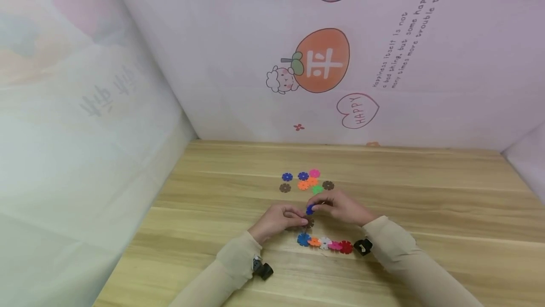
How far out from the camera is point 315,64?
471 millimetres

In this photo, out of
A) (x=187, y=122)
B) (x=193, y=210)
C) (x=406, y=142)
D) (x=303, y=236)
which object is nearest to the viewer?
(x=303, y=236)

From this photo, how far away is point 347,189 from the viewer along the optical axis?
56.8 centimetres

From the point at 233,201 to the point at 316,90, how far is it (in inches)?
15.83

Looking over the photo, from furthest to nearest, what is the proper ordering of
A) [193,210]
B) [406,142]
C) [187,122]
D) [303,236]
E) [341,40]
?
[187,122] → [406,142] → [193,210] → [303,236] → [341,40]

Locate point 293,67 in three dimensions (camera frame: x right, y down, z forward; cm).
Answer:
(6.4, -22.8, 48.7)

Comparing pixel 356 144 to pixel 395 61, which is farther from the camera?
pixel 356 144

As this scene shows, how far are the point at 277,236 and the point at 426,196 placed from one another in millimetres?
409

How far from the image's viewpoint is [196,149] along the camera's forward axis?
0.730 meters

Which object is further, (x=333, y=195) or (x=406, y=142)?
(x=406, y=142)

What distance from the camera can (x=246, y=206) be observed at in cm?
55.6

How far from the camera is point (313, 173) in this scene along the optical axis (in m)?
0.614

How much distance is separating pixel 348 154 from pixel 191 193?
505 mm

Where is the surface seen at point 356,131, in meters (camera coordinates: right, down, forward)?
(0.279, -0.073, 0.632)

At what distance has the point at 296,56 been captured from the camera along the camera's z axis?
46.4cm

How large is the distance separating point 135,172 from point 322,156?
536 mm

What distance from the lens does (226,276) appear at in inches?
14.82

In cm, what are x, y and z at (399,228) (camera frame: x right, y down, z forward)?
(23.1, 14.7, 35.5)

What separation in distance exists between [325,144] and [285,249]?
0.399 metres

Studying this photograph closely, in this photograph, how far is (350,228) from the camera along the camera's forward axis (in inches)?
19.05

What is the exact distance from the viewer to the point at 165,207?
56.2 cm

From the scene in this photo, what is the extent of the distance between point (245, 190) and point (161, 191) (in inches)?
9.95

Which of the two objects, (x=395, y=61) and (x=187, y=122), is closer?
(x=395, y=61)
